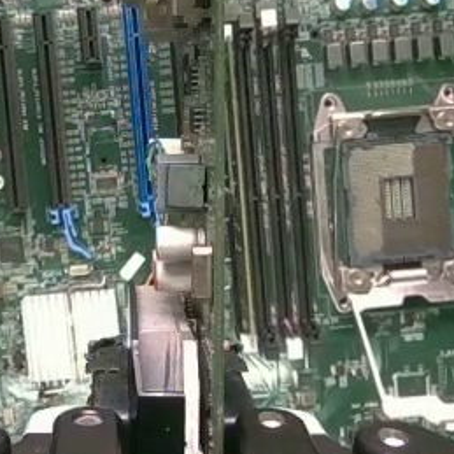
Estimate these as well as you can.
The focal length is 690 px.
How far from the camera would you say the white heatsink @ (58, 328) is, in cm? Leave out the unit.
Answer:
32.1
